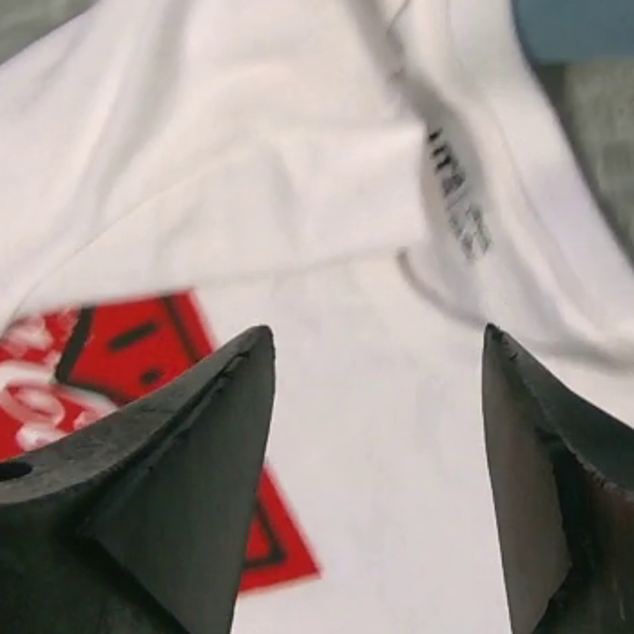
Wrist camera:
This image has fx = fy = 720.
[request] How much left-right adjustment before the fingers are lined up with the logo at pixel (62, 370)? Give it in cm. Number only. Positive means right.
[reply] -15.3
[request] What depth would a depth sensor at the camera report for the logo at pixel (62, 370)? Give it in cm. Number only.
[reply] 33.1
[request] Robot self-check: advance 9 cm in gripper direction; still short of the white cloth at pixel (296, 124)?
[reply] Yes.
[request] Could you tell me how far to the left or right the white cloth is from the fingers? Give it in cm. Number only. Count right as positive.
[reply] -3.1
